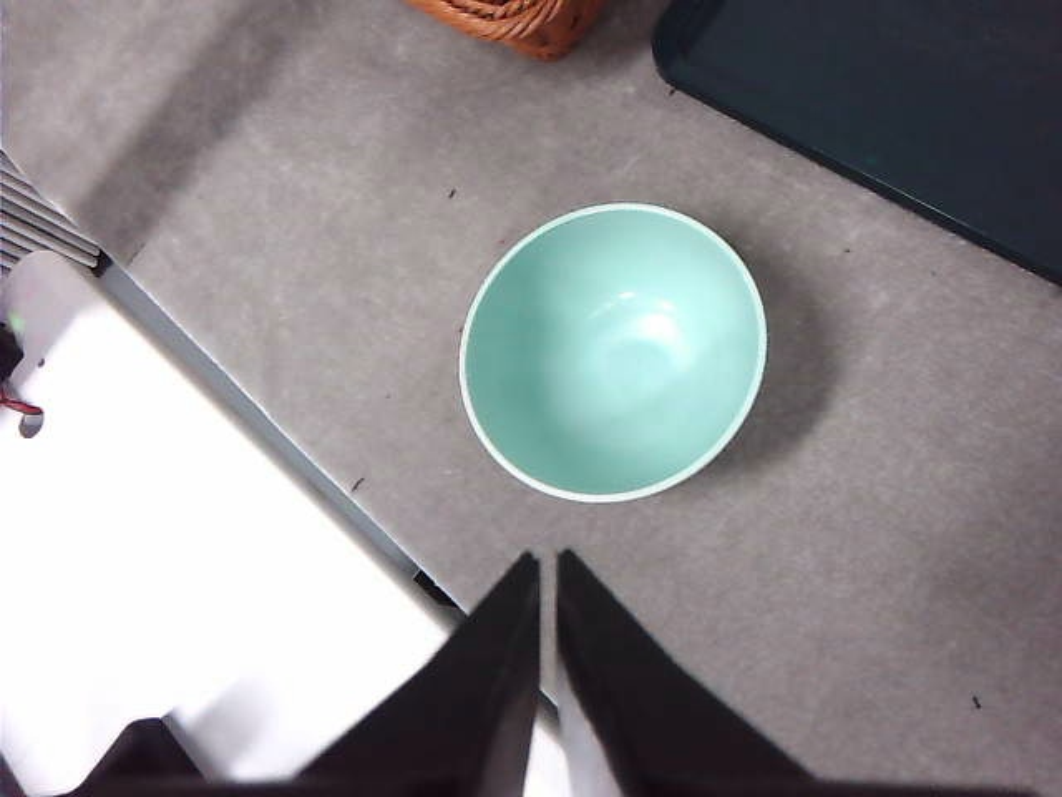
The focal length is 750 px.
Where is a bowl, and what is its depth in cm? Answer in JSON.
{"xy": [614, 336], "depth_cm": 34.2}
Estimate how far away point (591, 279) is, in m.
0.335
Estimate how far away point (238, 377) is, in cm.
40.8
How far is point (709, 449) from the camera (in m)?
0.282
